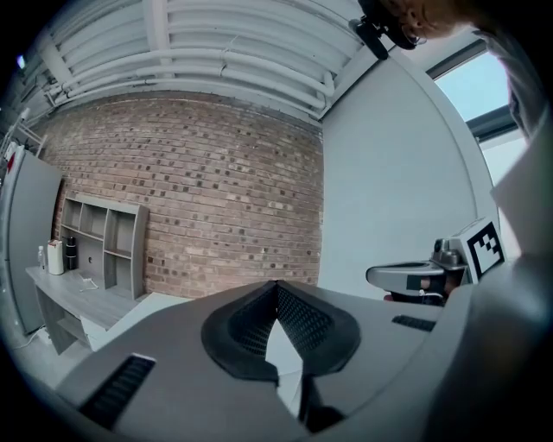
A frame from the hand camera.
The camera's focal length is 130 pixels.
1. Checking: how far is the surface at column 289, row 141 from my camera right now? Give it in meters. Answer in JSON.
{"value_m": 1.134}
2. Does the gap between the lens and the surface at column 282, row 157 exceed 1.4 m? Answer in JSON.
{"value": false}
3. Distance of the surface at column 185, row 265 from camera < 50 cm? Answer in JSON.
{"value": false}
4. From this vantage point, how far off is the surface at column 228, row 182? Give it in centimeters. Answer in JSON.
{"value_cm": 90.4}
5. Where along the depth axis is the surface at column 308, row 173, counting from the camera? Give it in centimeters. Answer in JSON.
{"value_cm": 116.7}
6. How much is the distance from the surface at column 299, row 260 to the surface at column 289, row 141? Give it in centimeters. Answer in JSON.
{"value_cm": 109.3}
